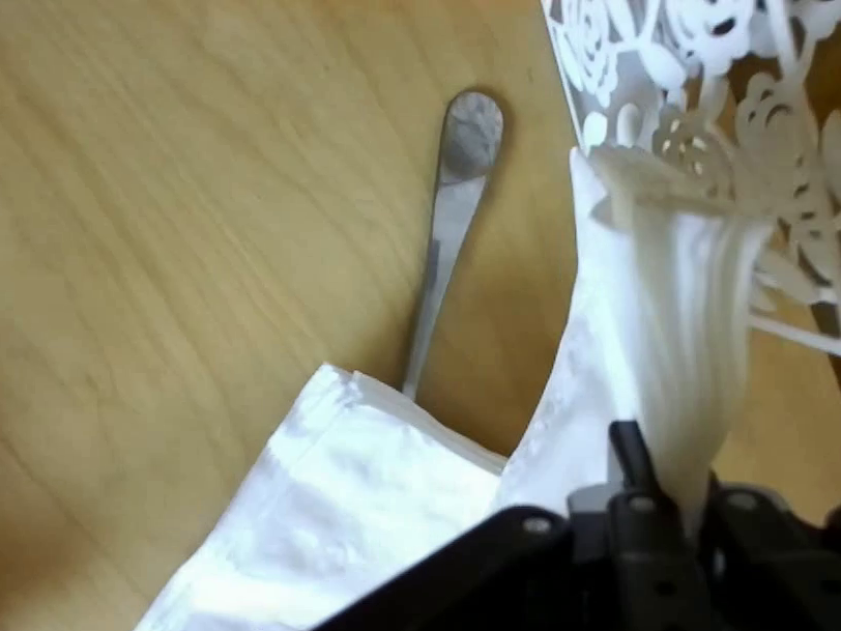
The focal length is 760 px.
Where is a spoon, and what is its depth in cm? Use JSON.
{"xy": [459, 156], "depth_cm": 30.3}
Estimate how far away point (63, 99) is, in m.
0.27
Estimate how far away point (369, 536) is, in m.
0.31
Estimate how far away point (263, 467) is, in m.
0.30
